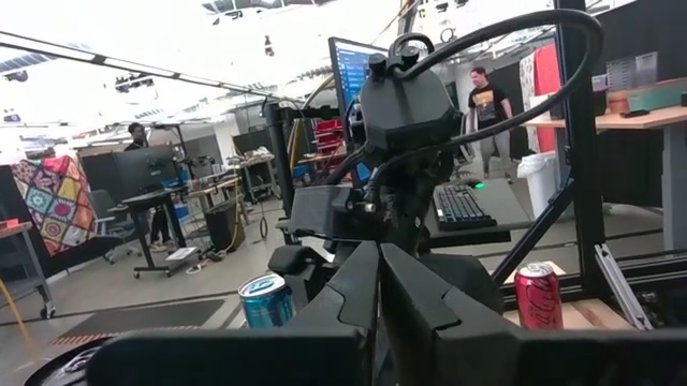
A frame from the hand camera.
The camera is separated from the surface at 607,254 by sixty-two centimetres.
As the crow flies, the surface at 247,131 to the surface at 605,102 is four hundred fifty-six centimetres.
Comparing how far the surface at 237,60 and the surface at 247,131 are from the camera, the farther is the surface at 247,131.
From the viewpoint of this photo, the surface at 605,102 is two hundred nineteen centimetres away.
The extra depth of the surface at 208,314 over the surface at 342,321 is two hundred seventy-one centimetres.
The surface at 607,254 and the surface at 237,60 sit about four hundred eighty-eight centimetres from each other.
